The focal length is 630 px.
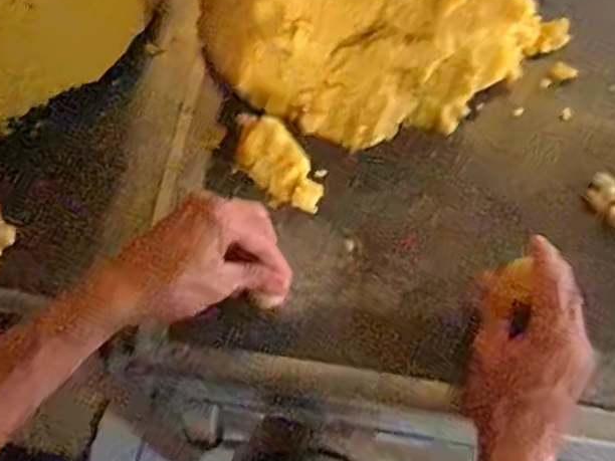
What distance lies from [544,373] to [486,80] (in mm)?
293

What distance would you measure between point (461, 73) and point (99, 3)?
0.400 m

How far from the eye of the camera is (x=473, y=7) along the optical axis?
1.704 feet

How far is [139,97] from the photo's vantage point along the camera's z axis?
59.1 centimetres

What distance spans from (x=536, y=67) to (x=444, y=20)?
0.598 ft

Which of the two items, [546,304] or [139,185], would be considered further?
[139,185]

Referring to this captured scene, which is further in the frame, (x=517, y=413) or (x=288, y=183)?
(x=288, y=183)

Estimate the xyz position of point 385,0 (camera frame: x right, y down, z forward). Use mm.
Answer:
(66, -198, 522)

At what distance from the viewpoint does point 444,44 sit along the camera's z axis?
537 millimetres

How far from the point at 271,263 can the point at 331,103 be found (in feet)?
0.576

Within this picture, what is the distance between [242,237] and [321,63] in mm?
186

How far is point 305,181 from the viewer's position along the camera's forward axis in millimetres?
545

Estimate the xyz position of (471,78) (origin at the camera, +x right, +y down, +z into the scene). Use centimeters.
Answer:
(15.4, -14.6, 58.9)

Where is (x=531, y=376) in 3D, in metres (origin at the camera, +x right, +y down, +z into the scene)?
(0.151, 0.096, 0.447)

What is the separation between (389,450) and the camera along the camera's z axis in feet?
2.220

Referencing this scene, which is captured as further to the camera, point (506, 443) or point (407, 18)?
point (407, 18)

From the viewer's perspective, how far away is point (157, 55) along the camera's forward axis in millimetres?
611

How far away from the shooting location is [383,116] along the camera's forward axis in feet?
1.898

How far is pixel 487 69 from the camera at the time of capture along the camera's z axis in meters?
0.593

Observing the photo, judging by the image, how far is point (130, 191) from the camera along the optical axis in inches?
21.63

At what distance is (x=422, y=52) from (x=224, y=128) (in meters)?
0.192
